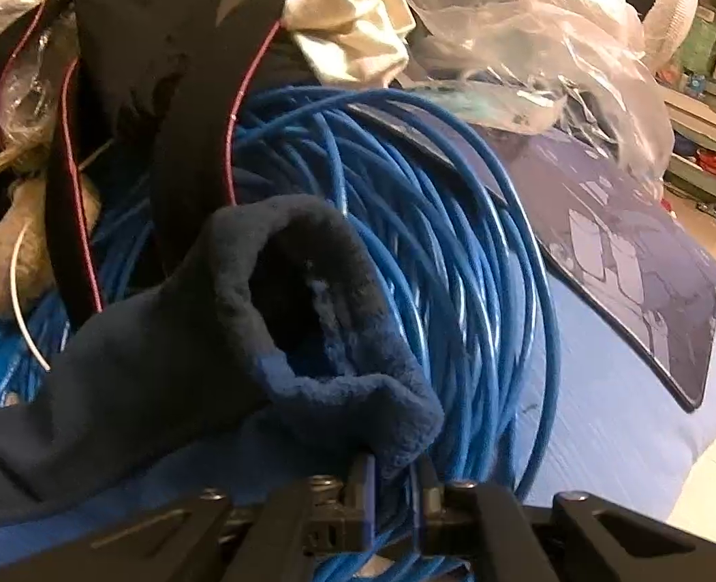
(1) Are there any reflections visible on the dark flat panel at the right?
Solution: Yes, its glossy surface shows several pale, bright reflections.
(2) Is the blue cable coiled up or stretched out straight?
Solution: coiled up
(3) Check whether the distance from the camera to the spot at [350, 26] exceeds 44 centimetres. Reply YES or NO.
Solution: NO.
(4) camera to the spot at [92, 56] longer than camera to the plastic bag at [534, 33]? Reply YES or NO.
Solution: NO.
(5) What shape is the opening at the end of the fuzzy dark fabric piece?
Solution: It is a rough, uneven oval with a thick, soft rim.
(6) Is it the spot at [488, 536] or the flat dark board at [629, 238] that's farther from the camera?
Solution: flat dark board at [629, 238]
